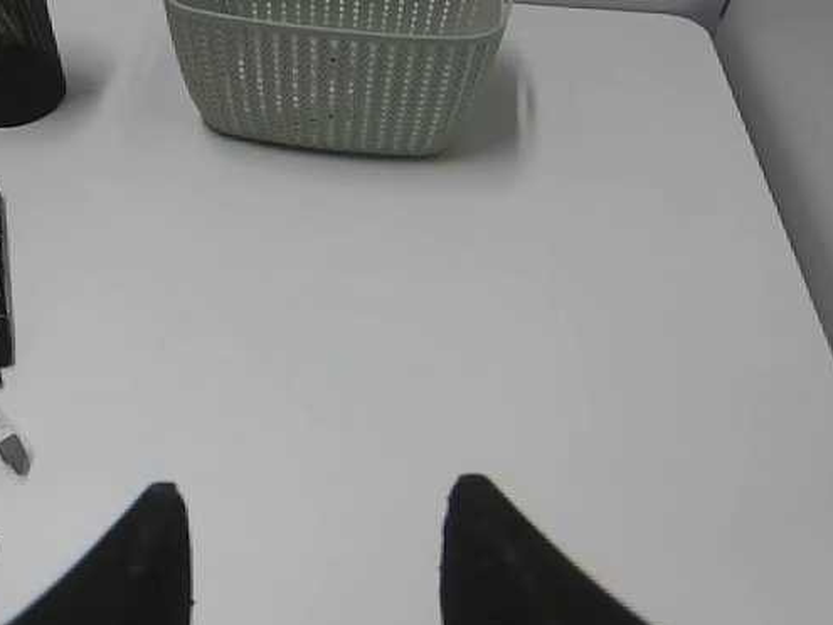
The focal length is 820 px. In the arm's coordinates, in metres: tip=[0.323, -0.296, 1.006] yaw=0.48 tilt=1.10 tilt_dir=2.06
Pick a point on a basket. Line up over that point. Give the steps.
Basket: pixel (335, 68)
Spot straight below the gripper: below the picture
Offset right in the picture ≈ 0.013 m
Offset up in the picture ≈ 0.369 m
Picture right, in the arm's axes = (cos(yaw), sin(yaw)) = (cos(0.48), sin(0.48)) = (0.887, 0.462)
Picture up, in the arm's axes = (-sin(yaw), cos(yaw)) = (-0.462, 0.887)
Move = offset right × picture right + offset up × picture up = 0.013 × (0.887, 0.462) + 0.369 × (-0.462, 0.887) = (-0.159, 0.333) m
Target = tip + move = (0.323, -0.296) + (-0.159, 0.333) = (0.164, 0.037) m
Length of the move = √((-0.159)² + 0.333²) = 0.369 m
Lined up already (within 0.02 m)? 0.369 ≥ 0.02, so no
